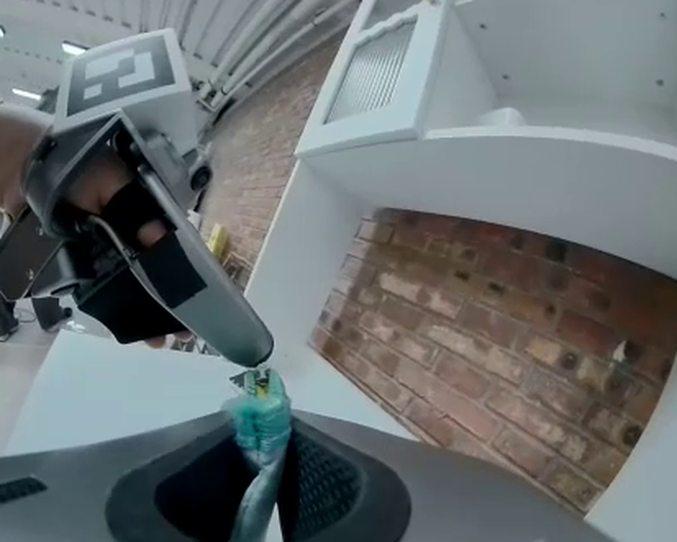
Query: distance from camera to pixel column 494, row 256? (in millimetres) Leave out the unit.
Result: 511
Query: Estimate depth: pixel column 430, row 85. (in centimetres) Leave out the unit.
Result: 31.9
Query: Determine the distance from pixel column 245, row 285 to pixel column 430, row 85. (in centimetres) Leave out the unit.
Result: 108.8
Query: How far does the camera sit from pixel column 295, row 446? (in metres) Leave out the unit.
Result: 0.083
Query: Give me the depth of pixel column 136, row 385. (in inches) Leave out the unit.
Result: 11.4
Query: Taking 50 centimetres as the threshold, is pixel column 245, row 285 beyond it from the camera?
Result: yes
